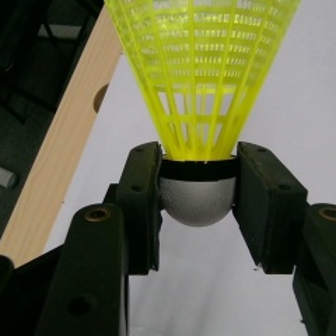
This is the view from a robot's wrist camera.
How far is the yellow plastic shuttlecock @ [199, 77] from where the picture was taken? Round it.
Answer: 7 centimetres, roughly.
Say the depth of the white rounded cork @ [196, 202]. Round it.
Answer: It's about 9 centimetres away.
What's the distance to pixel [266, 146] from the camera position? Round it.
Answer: About 28 centimetres from the camera.
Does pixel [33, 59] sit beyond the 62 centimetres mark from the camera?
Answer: Yep
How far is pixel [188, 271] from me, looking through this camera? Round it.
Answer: Maybe 28 centimetres.
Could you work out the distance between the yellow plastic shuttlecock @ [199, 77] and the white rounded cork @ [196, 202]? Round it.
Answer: Roughly 4 centimetres in a straight line.
